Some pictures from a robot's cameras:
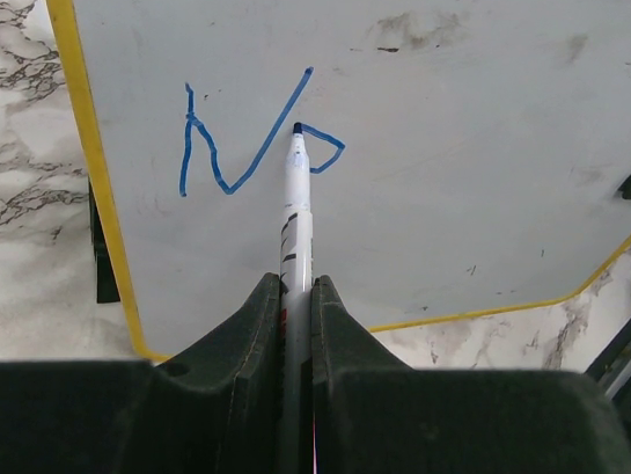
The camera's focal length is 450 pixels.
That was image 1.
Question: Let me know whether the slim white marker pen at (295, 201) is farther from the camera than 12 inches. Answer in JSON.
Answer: {"answer": false}

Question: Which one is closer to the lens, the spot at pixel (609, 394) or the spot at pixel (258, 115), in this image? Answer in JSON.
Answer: {"answer": "spot at pixel (258, 115)"}

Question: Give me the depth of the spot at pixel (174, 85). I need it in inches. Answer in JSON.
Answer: {"answer_in": 5.0}

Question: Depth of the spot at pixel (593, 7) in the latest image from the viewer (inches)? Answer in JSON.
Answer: {"answer_in": 5.7}

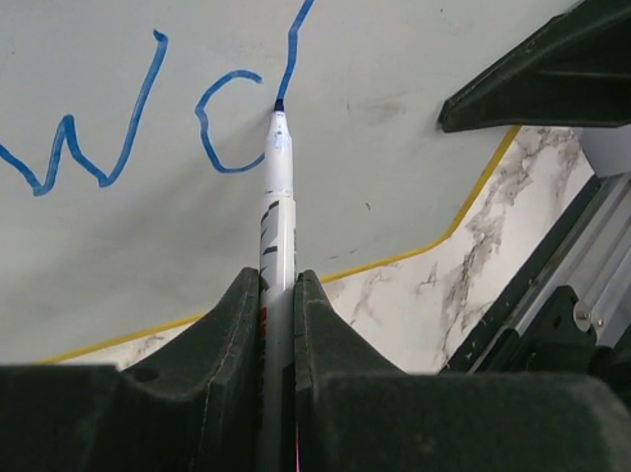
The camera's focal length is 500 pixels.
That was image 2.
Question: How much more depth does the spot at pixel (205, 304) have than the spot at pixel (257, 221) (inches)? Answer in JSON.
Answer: {"answer_in": 1.7}

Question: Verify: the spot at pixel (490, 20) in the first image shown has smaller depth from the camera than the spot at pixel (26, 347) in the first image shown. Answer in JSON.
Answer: {"answer": true}

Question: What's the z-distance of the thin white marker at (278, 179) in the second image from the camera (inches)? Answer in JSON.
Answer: {"answer_in": 5.6}

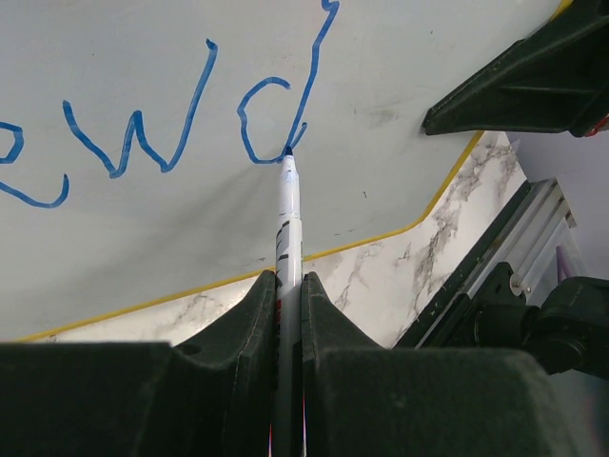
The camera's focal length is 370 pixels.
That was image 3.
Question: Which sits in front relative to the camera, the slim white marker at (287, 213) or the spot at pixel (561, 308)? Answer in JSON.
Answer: {"answer": "slim white marker at (287, 213)"}

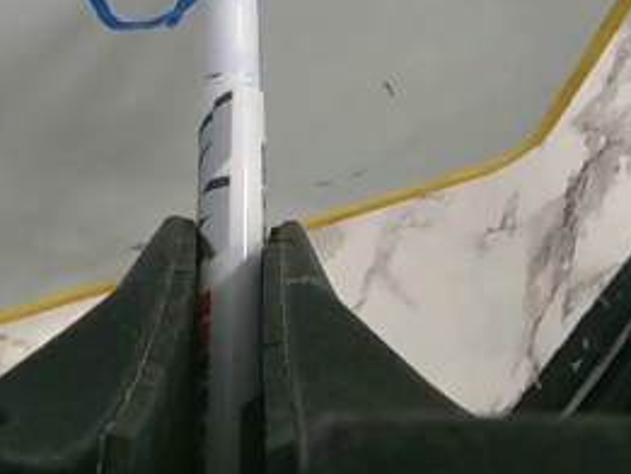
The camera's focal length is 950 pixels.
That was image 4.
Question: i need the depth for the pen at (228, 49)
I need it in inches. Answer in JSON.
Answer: {"answer_in": 5.5}

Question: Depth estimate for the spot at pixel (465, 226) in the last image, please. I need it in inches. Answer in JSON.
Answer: {"answer_in": 15.6}

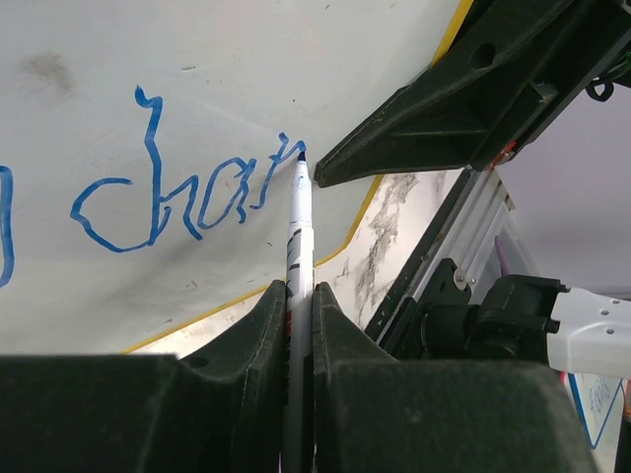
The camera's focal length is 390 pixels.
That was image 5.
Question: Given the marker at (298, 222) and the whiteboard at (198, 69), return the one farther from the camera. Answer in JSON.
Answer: {"answer": "marker"}

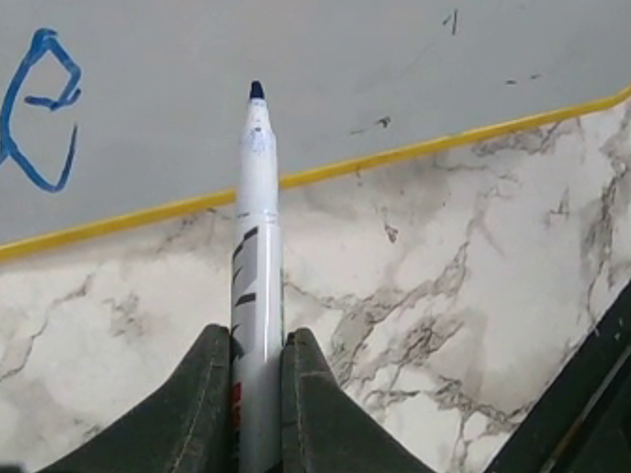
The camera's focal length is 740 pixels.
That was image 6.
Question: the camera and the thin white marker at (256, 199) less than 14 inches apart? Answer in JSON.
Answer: {"answer": true}

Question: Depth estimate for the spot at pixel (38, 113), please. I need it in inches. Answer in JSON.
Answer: {"answer_in": 7.5}

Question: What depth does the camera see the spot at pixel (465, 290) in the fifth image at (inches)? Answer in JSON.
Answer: {"answer_in": 20.5}

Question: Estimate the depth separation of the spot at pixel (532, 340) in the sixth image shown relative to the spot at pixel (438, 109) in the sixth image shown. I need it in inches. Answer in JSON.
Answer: {"answer_in": 4.0}

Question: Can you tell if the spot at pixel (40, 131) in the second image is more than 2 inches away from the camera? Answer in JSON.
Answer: {"answer": true}

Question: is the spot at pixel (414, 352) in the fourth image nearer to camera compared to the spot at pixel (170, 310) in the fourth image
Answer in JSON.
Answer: {"answer": false}

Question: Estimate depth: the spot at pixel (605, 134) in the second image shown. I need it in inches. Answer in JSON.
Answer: {"answer_in": 23.2}

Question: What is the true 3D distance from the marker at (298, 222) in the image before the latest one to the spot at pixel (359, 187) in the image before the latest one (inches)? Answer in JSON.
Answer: {"answer_in": 3.1}

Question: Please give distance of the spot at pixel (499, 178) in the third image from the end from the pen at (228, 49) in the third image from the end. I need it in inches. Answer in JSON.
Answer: {"answer_in": 11.2}

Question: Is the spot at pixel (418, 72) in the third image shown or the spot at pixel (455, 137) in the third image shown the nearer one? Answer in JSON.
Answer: {"answer": "spot at pixel (418, 72) in the third image shown"}

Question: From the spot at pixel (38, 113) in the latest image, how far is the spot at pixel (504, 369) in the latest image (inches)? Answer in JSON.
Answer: {"answer_in": 9.6}

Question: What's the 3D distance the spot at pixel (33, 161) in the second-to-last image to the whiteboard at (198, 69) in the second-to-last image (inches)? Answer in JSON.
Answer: {"answer_in": 1.9}

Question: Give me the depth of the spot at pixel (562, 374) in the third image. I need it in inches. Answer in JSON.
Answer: {"answer_in": 20.7}

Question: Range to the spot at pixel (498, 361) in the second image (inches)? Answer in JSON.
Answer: {"answer_in": 17.0}

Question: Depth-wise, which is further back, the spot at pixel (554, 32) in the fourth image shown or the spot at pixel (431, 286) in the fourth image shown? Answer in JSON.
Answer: {"answer": "spot at pixel (431, 286) in the fourth image shown"}

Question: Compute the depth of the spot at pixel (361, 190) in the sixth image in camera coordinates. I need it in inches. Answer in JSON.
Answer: {"answer_in": 12.8}

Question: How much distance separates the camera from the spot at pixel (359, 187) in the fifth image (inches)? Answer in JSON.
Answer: {"answer_in": 8.2}

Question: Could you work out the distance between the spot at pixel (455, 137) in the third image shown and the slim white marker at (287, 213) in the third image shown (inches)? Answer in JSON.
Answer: {"answer_in": 4.7}

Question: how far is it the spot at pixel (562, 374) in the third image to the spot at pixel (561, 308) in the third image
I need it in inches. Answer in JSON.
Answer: {"answer_in": 10.4}

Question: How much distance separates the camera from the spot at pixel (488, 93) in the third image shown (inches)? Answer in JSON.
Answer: {"answer_in": 6.8}

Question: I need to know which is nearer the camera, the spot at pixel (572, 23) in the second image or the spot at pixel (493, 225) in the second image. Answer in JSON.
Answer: {"answer": "spot at pixel (572, 23) in the second image"}

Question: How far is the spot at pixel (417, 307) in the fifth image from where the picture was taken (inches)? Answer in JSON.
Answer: {"answer_in": 17.8}

